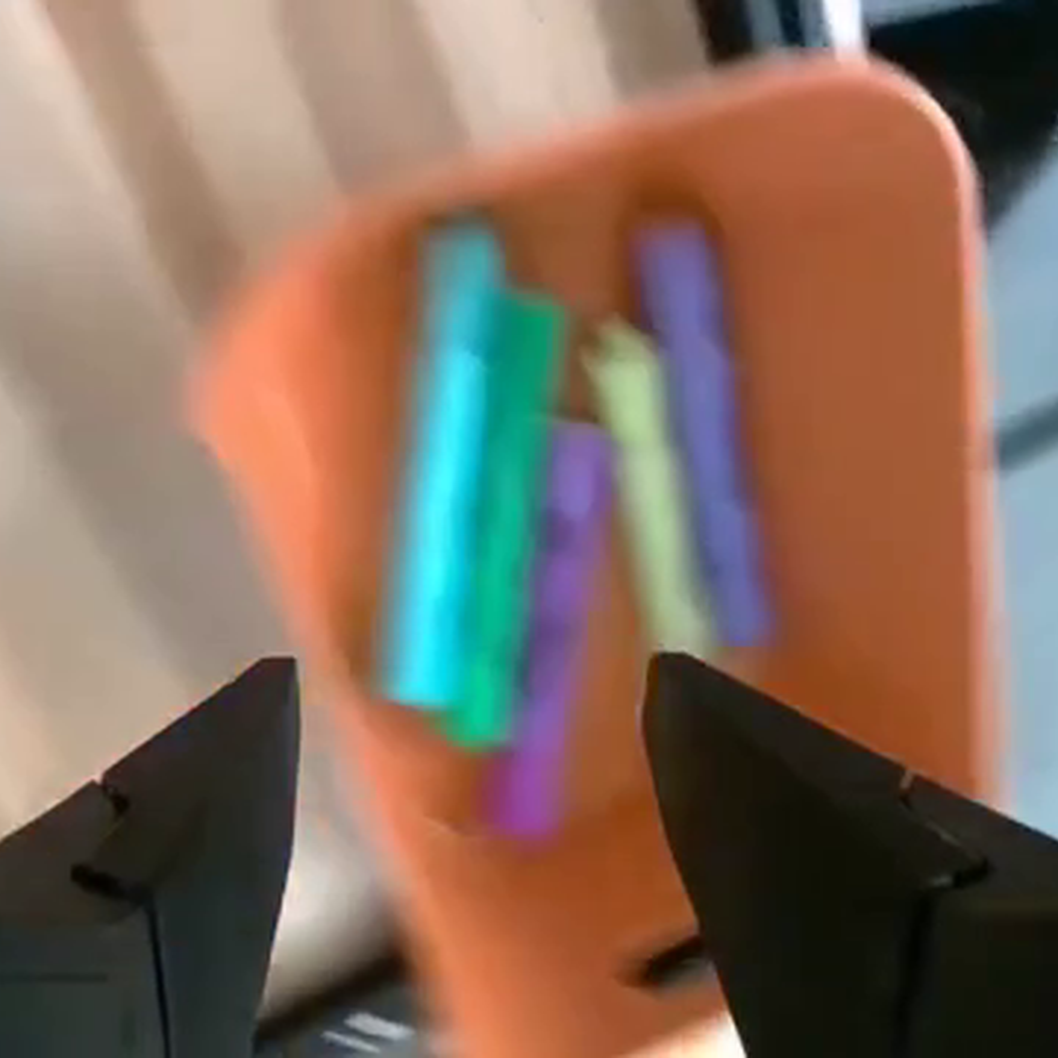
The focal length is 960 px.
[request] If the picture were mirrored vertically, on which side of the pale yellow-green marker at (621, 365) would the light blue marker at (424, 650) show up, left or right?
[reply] Left
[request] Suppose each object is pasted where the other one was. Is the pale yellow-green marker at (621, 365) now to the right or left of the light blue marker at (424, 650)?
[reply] Left
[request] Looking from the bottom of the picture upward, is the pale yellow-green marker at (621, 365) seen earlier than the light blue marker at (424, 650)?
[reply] No
